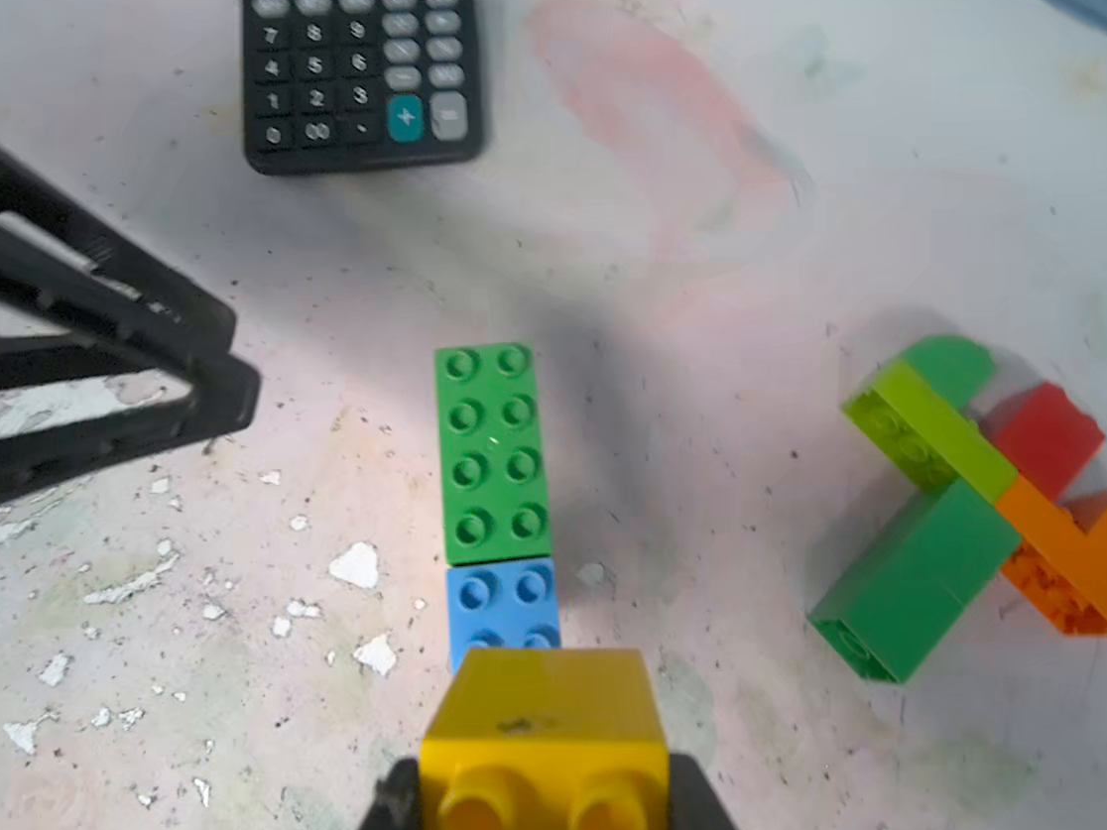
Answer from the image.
<question>With x increasing rightward in the image, would sorting the list [the yellow brick at (542, 751), the calculator at (363, 81)] by ascending x leave it unchanged? Answer in JSON.</question>
<answer>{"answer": "no"}</answer>
<question>If the yellow brick at (542, 751) got shoved away from the calculator at (363, 81), would it move to the right from the camera's view? Answer in JSON.</question>
<answer>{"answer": "yes"}</answer>
<question>Would the green brick at (489, 388) need a longer hook than the calculator at (363, 81) to pull it in to the camera? Answer in JSON.</question>
<answer>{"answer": "no"}</answer>
<question>If the gripper always grabs whichever remaining object is closest to the camera, would it grab the green brick at (489, 388) earlier than the yellow brick at (542, 751)? Answer in JSON.</question>
<answer>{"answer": "no"}</answer>
<question>If the true camera distance of the calculator at (363, 81) were mistakenly recorded as the distance of the yellow brick at (542, 751), would the recorded value for the yellow brick at (542, 751) be too low or too high? Answer in JSON.</question>
<answer>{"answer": "too high"}</answer>
